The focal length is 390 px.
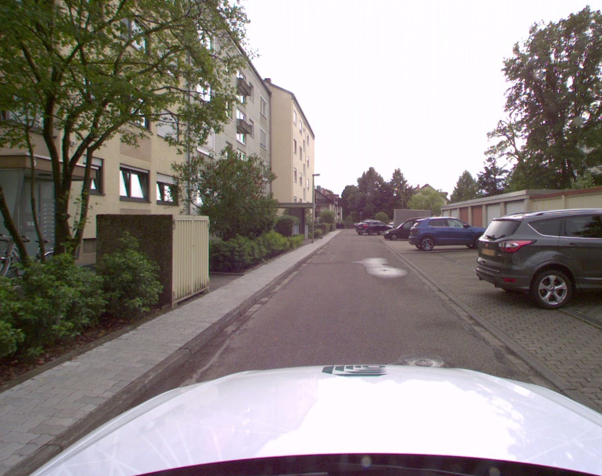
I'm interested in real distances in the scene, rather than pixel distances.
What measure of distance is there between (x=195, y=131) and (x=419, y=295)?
539 centimetres

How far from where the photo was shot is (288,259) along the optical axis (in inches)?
568

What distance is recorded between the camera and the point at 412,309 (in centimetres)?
648

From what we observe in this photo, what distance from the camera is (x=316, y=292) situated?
331 inches

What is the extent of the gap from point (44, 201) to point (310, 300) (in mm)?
7738

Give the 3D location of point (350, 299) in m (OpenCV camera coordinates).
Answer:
(0.97, 1.14, 7.33)

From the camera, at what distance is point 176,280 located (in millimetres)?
7014

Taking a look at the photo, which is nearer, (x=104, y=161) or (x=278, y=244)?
(x=104, y=161)

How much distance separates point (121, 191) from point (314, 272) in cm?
788

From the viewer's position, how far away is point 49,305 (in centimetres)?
422

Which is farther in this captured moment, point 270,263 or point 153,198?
point 153,198

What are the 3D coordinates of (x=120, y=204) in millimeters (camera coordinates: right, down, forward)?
(-5983, -1168, 13930)

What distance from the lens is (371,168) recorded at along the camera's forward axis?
70.3 metres

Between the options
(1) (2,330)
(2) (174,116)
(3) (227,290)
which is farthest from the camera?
(3) (227,290)

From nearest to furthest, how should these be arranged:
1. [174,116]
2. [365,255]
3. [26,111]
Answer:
[26,111], [174,116], [365,255]

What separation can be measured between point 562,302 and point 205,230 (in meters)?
6.78

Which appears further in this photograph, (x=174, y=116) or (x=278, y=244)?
(x=278, y=244)

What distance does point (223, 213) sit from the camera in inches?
483

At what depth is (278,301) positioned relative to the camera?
782 centimetres

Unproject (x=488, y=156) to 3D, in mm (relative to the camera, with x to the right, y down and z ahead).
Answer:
(19183, -8176, 37103)

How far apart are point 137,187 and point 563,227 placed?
14.3m

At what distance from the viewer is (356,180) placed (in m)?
71.8

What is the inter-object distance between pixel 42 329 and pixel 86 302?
70 centimetres
